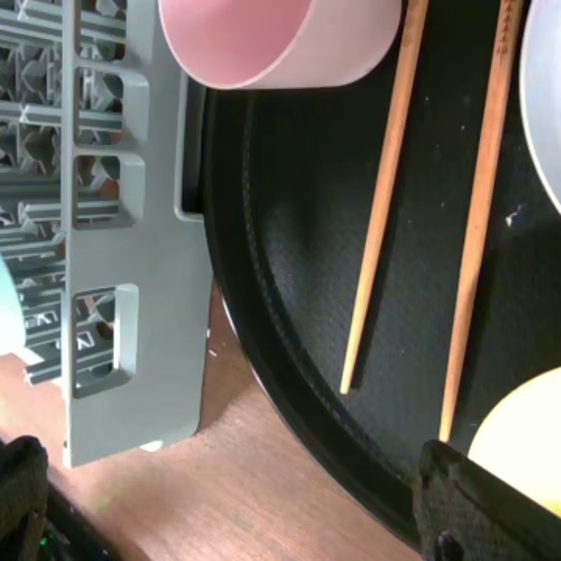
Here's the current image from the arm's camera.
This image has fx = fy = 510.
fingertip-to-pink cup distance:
169 mm
